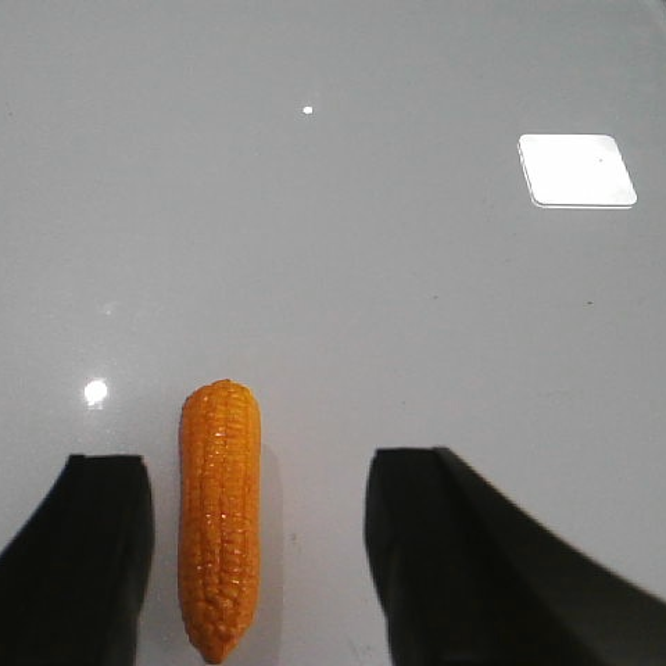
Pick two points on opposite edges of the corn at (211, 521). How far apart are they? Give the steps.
Actual size ≈ 3.6 cm
Opposite edges: (181, 521), (257, 522)
Apparent size = sqrt((257 - 181)^2 + (522 - 521)^2) = 76 px
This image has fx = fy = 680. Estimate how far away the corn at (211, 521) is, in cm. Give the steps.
Depth = focal length * actual size / apparent size = 680 * 3.6 / 76 = 32.2 cm
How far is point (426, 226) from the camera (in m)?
0.49
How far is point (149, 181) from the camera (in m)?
0.52
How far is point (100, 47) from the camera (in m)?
0.62
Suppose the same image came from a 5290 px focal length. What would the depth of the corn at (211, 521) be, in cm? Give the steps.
Depth = focal length * actual size / apparent size = 5290 * 3.6 / 76 = 250.6 cm
